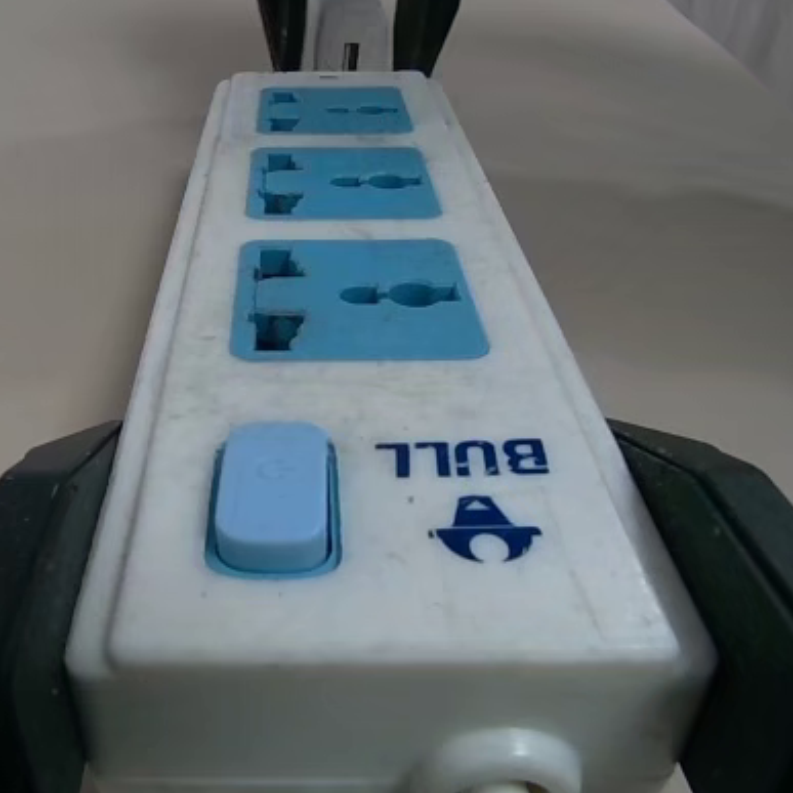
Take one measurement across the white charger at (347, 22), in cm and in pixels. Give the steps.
Physical size: about 2.2 cm
Opposite edges: (314, 22), (390, 22)
Apparent size = 390 - 314 = 76 px
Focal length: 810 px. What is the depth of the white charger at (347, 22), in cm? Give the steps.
Depth = focal length * physical size / apparent size = 810 * 2.2 / 76 = 23.4 cm
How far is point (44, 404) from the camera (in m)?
0.15
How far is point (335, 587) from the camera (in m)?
0.07
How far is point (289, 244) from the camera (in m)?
0.13
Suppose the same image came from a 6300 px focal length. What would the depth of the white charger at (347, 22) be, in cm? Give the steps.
Depth = focal length * physical size / apparent size = 6300 * 2.2 / 76 = 182.4 cm
